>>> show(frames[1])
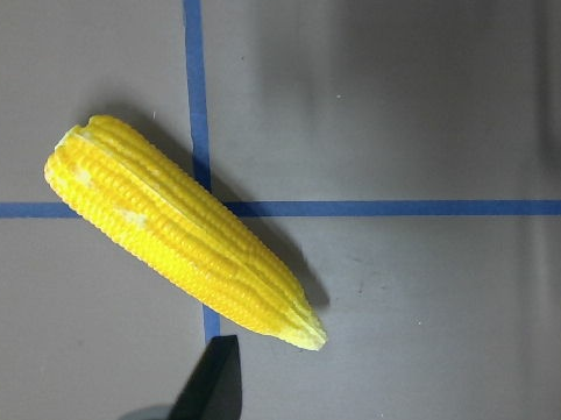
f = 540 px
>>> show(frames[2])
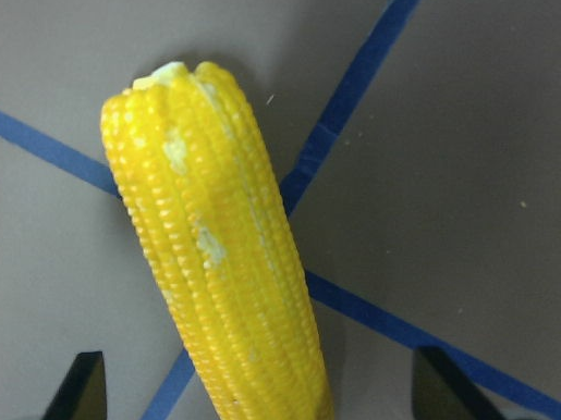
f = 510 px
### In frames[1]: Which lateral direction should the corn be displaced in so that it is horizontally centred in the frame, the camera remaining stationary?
right

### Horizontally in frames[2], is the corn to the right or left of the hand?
left

